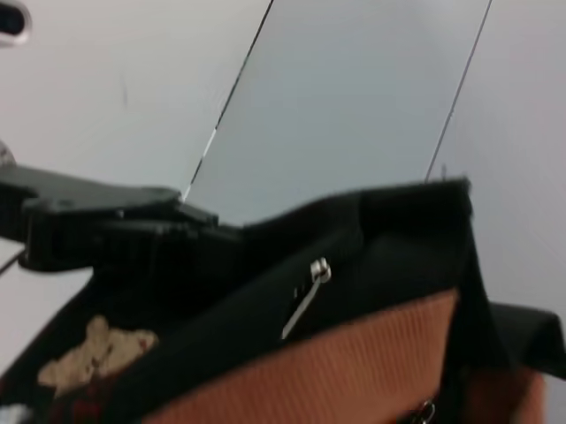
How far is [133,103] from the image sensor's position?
823 millimetres

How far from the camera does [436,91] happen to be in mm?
679

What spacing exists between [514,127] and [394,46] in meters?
0.22

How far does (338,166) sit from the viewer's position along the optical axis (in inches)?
28.99

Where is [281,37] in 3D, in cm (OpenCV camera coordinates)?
(-1.2, -29.7, 90.7)

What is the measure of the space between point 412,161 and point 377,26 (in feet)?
0.77

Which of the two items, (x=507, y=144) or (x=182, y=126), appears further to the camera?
(x=182, y=126)

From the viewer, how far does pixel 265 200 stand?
79.8cm

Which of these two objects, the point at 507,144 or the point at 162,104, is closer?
the point at 507,144

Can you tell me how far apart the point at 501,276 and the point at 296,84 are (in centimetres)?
44.7

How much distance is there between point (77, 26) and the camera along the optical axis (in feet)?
2.43

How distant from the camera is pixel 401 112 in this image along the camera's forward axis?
700mm

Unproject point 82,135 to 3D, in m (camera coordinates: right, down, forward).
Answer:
(-0.297, -0.112, 0.776)

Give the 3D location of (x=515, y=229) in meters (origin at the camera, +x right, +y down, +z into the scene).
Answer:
(0.236, 0.017, 0.564)

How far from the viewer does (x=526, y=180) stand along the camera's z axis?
0.57 m

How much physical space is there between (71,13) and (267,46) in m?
0.32

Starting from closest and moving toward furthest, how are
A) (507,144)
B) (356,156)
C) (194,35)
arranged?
(507,144), (356,156), (194,35)

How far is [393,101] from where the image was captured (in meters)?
0.71

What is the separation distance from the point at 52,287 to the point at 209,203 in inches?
10.33

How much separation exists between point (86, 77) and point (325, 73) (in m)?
0.35

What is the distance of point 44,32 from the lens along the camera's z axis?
2.333ft

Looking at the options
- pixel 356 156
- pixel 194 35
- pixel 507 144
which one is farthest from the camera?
pixel 194 35

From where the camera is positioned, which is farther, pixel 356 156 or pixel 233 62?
pixel 233 62
